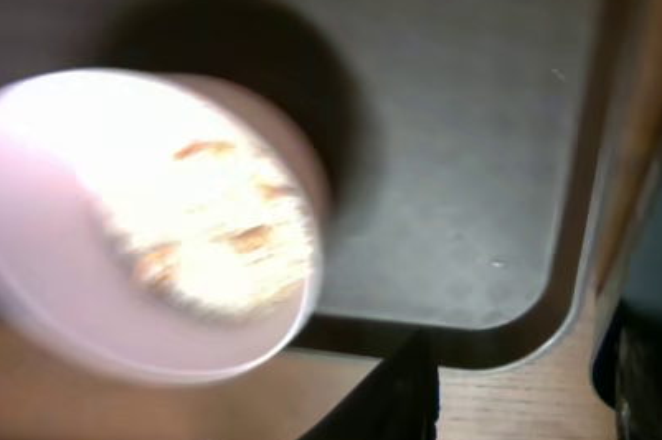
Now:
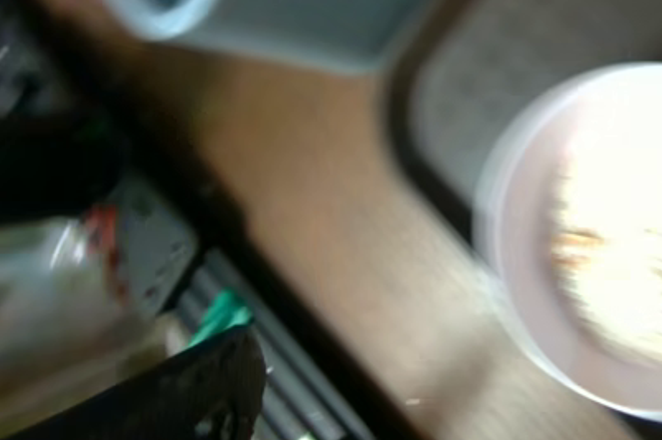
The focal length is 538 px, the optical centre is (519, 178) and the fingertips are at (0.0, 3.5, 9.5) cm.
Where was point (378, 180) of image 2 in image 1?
out of view
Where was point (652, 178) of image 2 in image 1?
[162, 162]
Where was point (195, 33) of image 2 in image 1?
out of view
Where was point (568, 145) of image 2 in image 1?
[84, 187]
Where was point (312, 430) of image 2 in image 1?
out of view
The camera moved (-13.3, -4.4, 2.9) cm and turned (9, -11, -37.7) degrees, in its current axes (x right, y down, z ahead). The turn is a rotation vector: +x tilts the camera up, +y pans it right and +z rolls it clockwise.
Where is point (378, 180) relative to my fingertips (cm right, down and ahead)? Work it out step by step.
Match in image 1: out of view, so can't triangulate
Estimated depth ~ 27.0 cm
Right of the camera = (x - centre x) * depth / focal length = (378 - 519) * 27.0 / 538 = -7.1 cm
Down from the camera = (y - centre y) * depth / focal length = (180 - 178) * 27.0 / 538 = 0.1 cm
From the fingertips = (right, down, depth) - fingertips = (-7.1, 0.1, 27.0) - (0.0, 3.5, 9.5) = (-7.1, -3.4, 17.5) cm
Between the fingers? no
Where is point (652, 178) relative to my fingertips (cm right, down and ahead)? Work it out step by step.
Match in image 1: (162, 162)
Lens distortion: small
Without the rotation = (162, 162) rotated by (-9, 11, 37.7) degrees = (342, 77)
Disparity in x = 342 - 652 = -310 px
Pixels from centre = 342 - 519 = -177 px
Depth = (focal length * move right - pixels from centre * move ahead) / disparity = (538 * (-13.3) - (-177) * 2.9) / (-310) = (-7155.4 - (-513.3)) / (-310) = -6642.1 / (-310) = 21.4 cm
Right of the camera = (x - centre x) * depth / focal length = (652 - 519) * 21.4 / 538 = 5.3 cm
Down from the camera = (y - centre y) * depth / focal length = (178 - 178) * 21.4 / 538 = 0.0 cm
From the fingertips = (right, down, depth) - fingertips = (5.3, 0.0, 21.4) - (0.0, 3.5, 9.5) = (5.3, -3.5, 11.9) cm
Between the fingers? no
